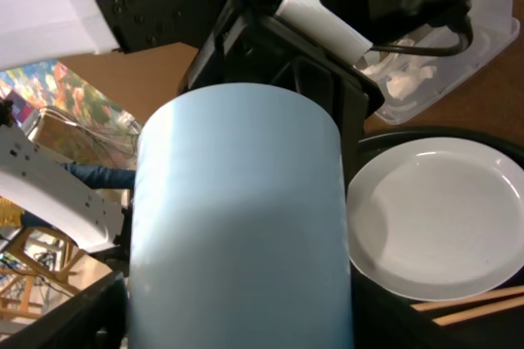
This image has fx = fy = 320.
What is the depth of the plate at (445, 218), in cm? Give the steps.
Actual size ≈ 17.7 cm
Opposite edges: (441, 137), (449, 299)
Apparent size = √((449 - 441)² + (299 - 137)²) = 162 px
Distance = focal length × actual size / apparent size = 320 × 17.7 / 162 = 35.0 cm
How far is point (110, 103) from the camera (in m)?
2.625
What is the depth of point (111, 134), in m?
2.837
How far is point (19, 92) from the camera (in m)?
2.555
